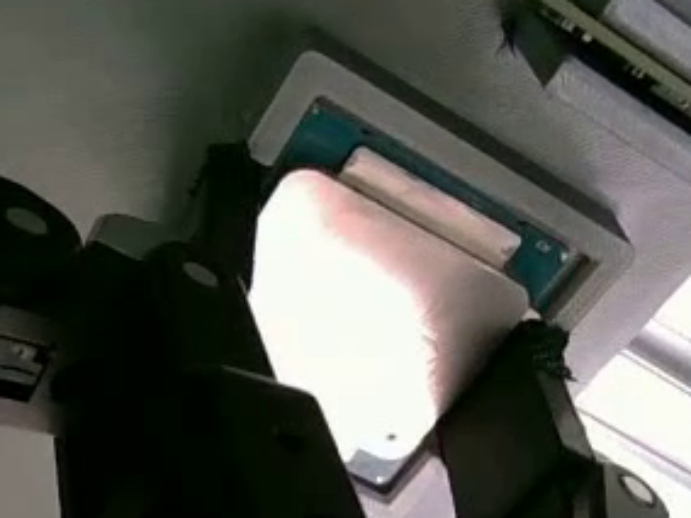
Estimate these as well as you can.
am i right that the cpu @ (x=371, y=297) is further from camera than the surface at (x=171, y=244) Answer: Yes
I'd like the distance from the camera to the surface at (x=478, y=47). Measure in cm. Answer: 14.3
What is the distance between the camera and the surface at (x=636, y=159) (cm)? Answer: 15.1
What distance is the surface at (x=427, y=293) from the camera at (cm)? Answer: 14.3
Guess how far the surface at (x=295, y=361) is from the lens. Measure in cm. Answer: 14.6
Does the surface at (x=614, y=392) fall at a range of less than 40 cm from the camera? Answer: Yes
